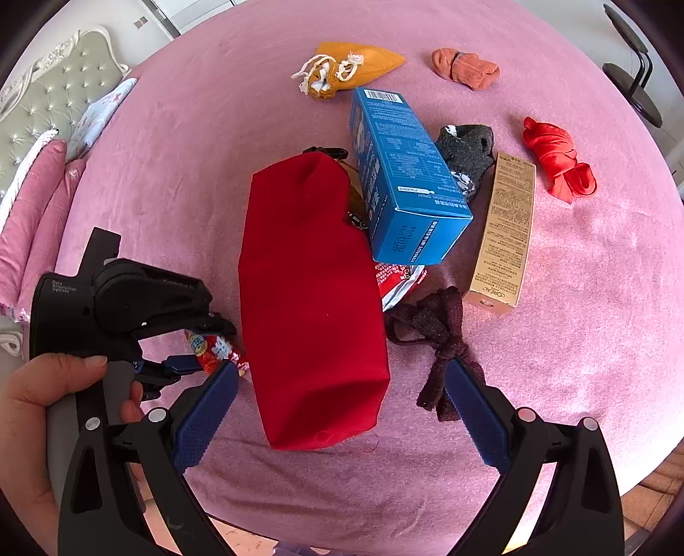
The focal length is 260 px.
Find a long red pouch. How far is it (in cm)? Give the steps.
Position in the image: (312, 300)
Opposite edges: (240, 309), (378, 292)
Apparent size = sqrt((378 - 240)^2 + (309 - 292)^2) = 139 px
Real size: about 9.0 cm
Depth = focal length * real size / apparent size = 260 * 9.0 / 139 = 16.8 cm
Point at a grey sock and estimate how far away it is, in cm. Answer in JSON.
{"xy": [466, 150], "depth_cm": 15.6}
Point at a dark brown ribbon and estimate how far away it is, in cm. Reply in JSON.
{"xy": [440, 342], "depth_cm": 16.0}
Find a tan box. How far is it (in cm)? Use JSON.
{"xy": [504, 231], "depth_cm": 15.4}
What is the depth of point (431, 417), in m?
0.169
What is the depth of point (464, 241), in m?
0.193
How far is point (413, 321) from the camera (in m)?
0.174
